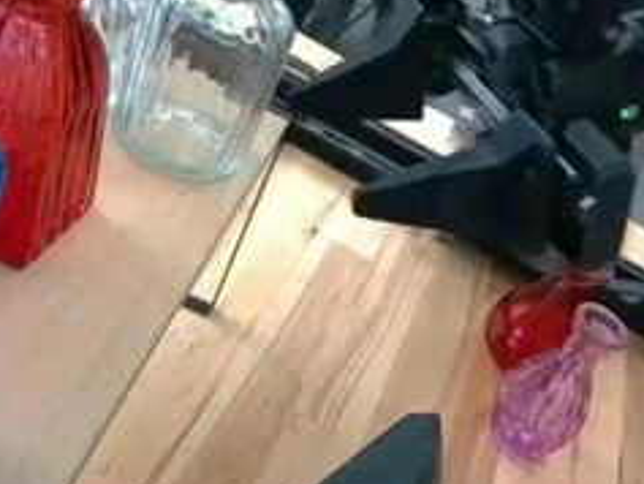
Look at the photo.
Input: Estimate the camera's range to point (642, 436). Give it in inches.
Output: 24.7
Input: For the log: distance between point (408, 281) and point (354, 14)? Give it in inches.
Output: 92.6
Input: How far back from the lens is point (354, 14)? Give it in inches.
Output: 113.9
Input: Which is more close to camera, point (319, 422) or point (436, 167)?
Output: point (436, 167)
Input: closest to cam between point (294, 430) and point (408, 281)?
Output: point (294, 430)
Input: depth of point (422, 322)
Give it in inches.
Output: 24.9
